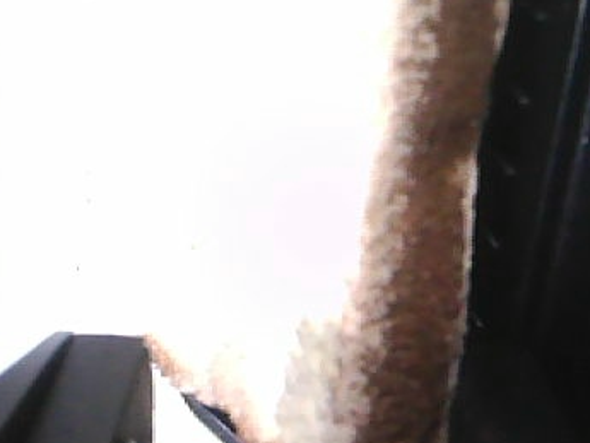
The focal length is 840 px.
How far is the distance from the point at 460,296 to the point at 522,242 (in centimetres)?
2.8

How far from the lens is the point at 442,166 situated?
4.13 inches

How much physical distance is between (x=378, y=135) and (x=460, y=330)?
0.028m

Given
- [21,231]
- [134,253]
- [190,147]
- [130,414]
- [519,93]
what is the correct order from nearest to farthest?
[130,414]
[519,93]
[190,147]
[134,253]
[21,231]

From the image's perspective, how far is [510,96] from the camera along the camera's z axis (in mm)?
132

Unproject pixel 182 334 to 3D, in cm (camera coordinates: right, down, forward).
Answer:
(-2.4, 2.4, 17.7)

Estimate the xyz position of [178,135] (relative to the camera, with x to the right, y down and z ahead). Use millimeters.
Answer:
(-24, -18, 176)

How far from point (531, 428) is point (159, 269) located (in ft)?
0.356

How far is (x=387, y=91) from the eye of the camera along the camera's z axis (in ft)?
0.352

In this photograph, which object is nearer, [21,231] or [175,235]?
[175,235]

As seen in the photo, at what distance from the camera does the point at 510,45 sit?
0.433 feet

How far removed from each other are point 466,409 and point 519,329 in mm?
33

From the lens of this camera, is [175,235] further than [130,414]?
Yes

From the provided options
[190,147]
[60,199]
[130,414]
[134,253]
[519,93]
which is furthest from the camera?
[60,199]

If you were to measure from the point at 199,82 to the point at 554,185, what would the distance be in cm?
7.4

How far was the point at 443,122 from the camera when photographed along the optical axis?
0.106 metres

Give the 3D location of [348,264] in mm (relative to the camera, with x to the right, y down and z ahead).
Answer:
(7, 6, 112)

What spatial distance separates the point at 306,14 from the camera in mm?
123

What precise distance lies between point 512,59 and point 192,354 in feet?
0.287

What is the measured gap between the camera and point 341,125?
11.5 centimetres

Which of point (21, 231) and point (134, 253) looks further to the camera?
point (21, 231)

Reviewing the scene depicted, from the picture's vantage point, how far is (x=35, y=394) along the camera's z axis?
0.097 meters

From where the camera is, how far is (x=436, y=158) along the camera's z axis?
0.105m
